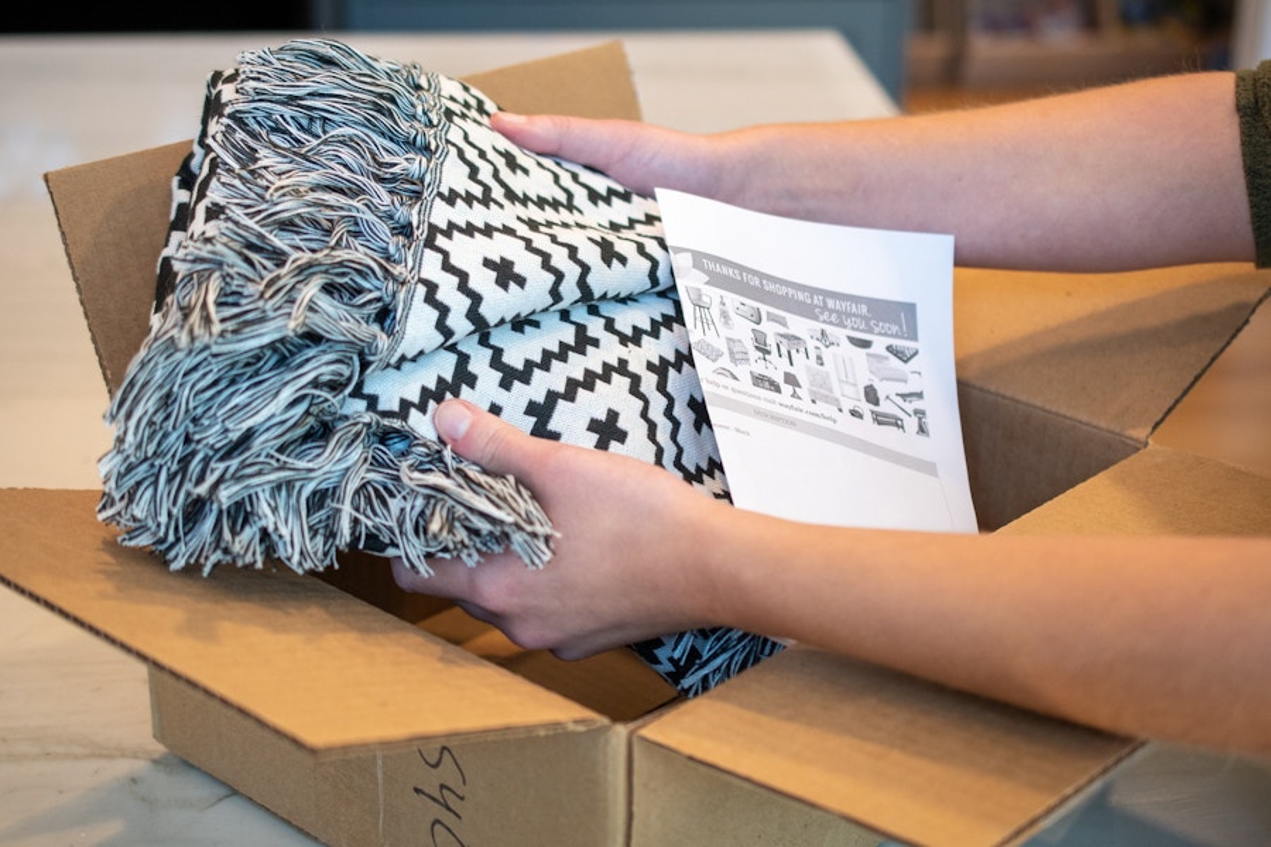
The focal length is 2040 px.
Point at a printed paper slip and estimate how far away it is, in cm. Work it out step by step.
Position in the image: (824, 364)
Edges: (679, 192), (934, 528)
Size in pixels = √((934 - 679)² + (528 - 192)²) = 422 px
Physical size ≈ 22.5 cm
Distance from the camera = focal length × physical size / size in pixels = 2040 × 22.5 / 422 = 108.8 cm
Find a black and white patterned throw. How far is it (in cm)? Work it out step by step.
Position in the image: (387, 328)
Edges: (161, 260), (715, 446)
Size in pixels = √((715 - 161)² + (446 - 260)²) = 584 px
Physical size ≈ 27.5 cm
Distance from the camera = focal length × physical size / size in pixels = 2040 × 27.5 / 584 = 96.1 cm
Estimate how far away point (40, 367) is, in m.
1.429
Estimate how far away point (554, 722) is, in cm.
83.5
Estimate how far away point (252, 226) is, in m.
0.930
